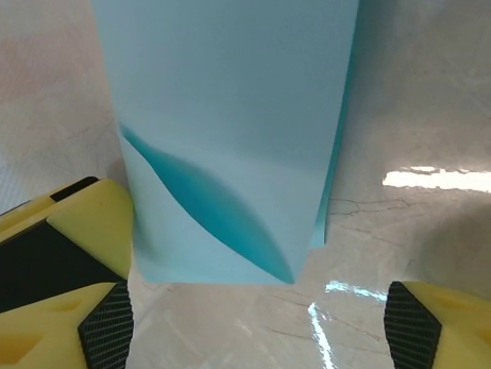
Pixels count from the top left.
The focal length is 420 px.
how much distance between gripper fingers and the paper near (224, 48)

Around 6.1 cm

